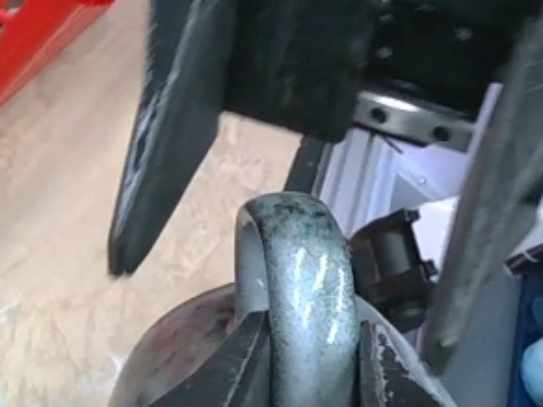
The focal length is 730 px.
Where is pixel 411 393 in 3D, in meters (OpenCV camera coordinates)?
(0.019, 0.026, 0.096)

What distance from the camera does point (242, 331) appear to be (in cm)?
12.7

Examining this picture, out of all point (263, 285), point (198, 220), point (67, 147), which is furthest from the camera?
point (198, 220)

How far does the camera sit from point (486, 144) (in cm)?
16.1

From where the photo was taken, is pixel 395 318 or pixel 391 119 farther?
pixel 395 318

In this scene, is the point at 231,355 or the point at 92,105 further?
the point at 92,105

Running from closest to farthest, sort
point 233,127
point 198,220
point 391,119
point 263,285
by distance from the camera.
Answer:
1. point 263,285
2. point 391,119
3. point 198,220
4. point 233,127

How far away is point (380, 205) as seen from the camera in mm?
818

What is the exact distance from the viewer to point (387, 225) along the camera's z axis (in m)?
0.582

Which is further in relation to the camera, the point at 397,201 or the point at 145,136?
the point at 397,201

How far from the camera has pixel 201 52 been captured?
0.572 ft

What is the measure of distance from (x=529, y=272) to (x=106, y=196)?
1.874 feet

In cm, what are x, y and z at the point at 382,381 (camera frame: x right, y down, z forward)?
(1.6, 2.6, 10.3)

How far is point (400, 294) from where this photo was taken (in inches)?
21.99

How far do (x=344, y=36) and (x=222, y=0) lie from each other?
0.117 ft

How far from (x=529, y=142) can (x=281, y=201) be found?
58 millimetres

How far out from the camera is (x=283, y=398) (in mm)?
126

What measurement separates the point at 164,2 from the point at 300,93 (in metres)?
0.056

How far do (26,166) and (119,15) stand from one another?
0.215 m

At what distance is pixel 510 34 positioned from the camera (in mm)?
186

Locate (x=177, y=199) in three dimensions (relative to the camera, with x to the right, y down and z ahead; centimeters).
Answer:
(-2.3, -0.1, 18.5)

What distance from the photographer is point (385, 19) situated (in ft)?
0.651

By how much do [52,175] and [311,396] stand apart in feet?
1.639
